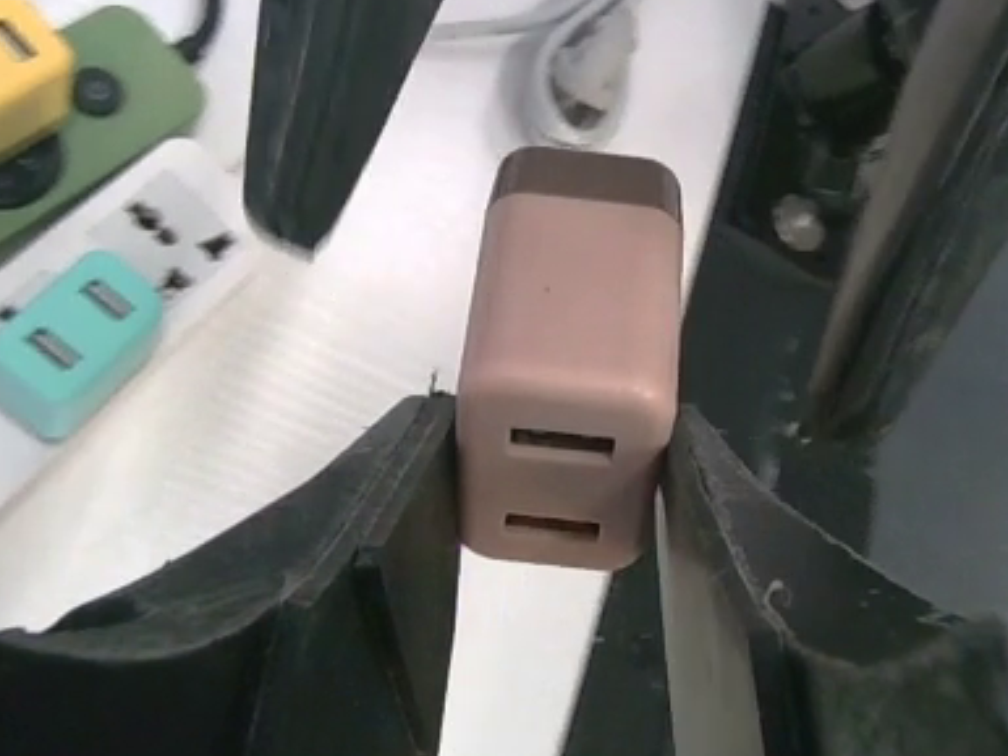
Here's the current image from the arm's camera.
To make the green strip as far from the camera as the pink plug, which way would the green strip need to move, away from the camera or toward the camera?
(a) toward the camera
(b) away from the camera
a
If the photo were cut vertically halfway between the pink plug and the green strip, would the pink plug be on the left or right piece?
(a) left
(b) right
b
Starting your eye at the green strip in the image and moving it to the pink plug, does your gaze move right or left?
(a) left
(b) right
b
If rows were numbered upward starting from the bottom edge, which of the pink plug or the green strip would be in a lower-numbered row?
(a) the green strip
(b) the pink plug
b
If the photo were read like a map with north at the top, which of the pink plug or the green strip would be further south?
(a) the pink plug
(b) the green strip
a
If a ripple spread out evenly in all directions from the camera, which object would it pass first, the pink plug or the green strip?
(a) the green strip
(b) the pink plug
b
